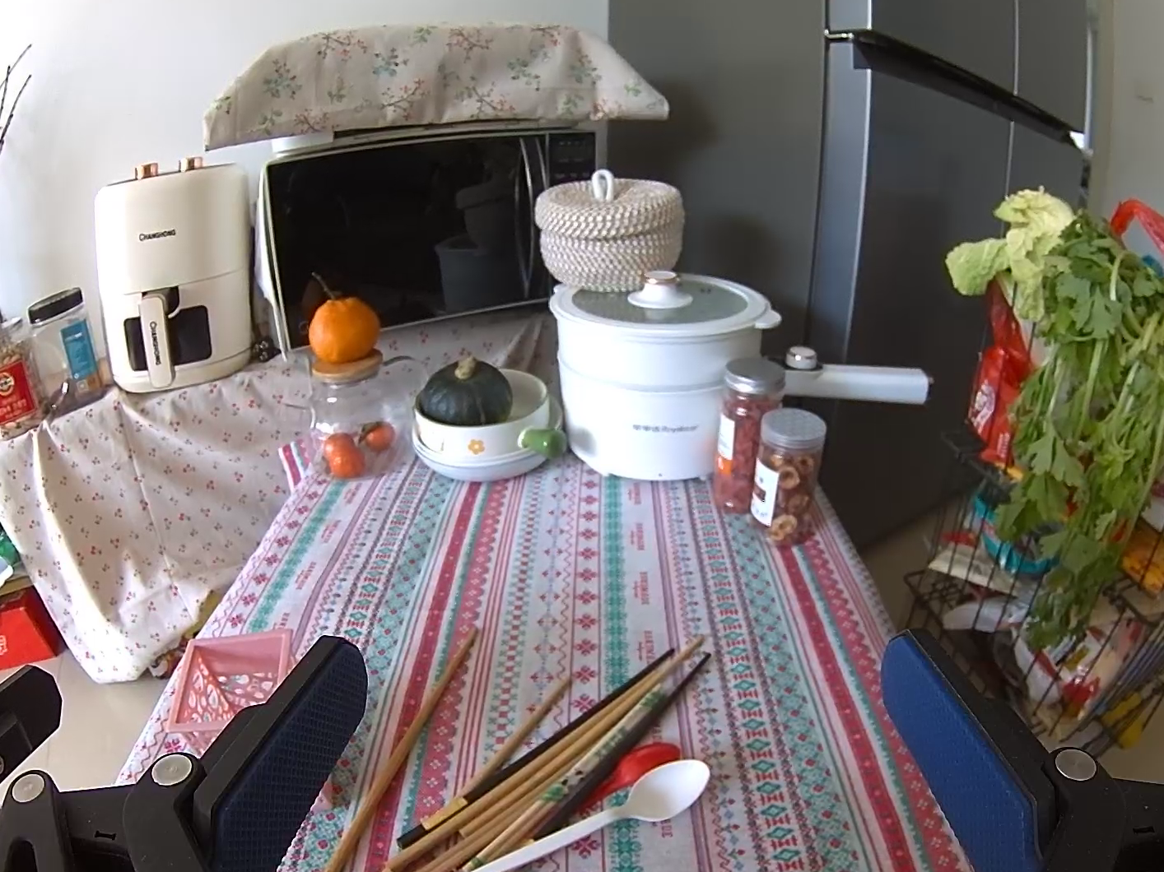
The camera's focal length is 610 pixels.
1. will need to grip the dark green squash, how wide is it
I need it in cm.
10.1 cm
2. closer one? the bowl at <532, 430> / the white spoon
the white spoon
